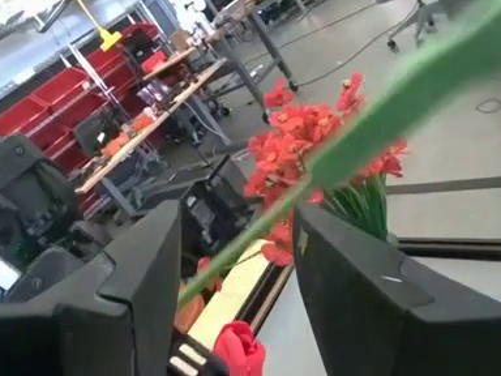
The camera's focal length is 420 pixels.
(1) My hand camera: how far up or down to the stem at [407, 82] from my aim? Use a full sentence.
Solution: Viewed through the wrist-mounted camera, the stem at [407, 82] is displaced vertically from the gripper's boresight by 3.3 cm up.
(2) Should the jaws be shifted right to match up with the stem at [407, 82]?
Solution: Yes
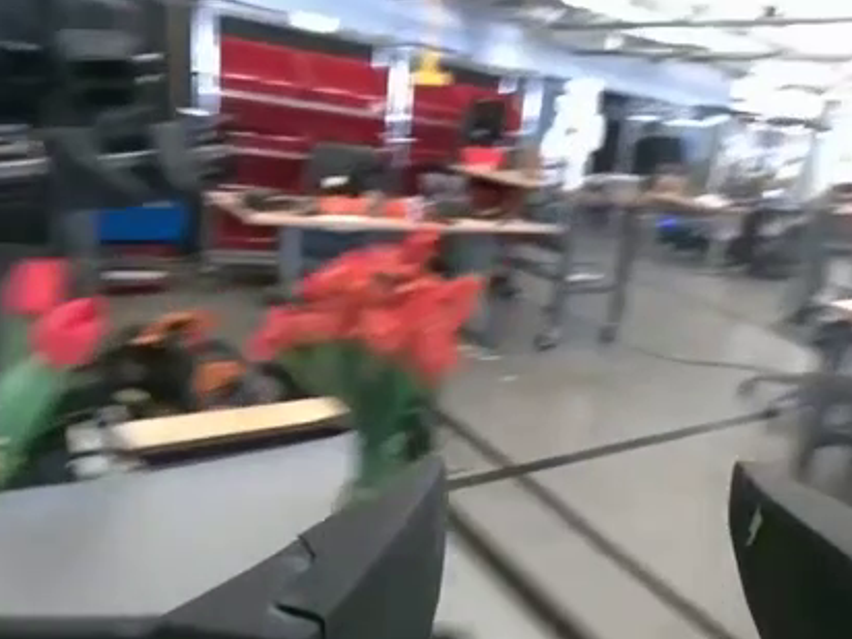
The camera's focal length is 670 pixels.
(3) Should the jaws be shifted right to match up with the tulip bud?
Solution: No
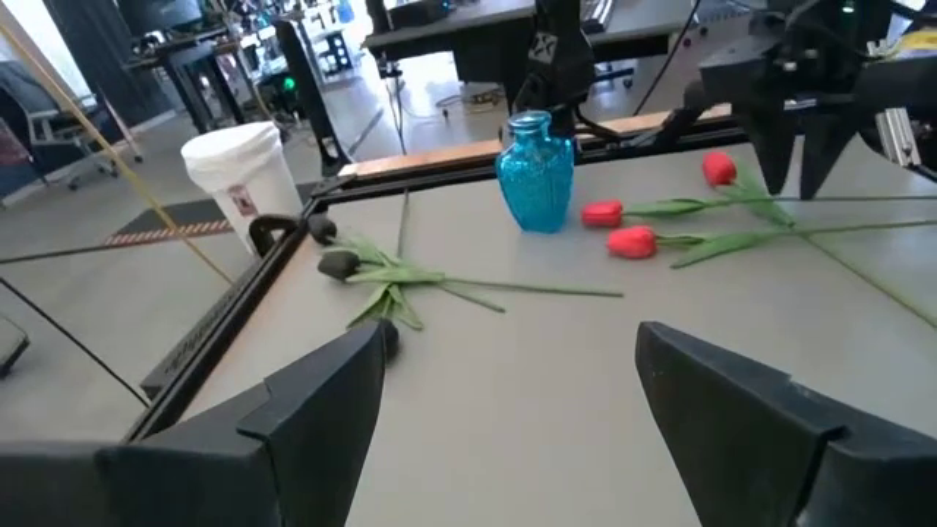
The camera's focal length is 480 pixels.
(4) Should the jaws be shifted right to match up with the blue vase at [538, 172]?
Solution: Yes
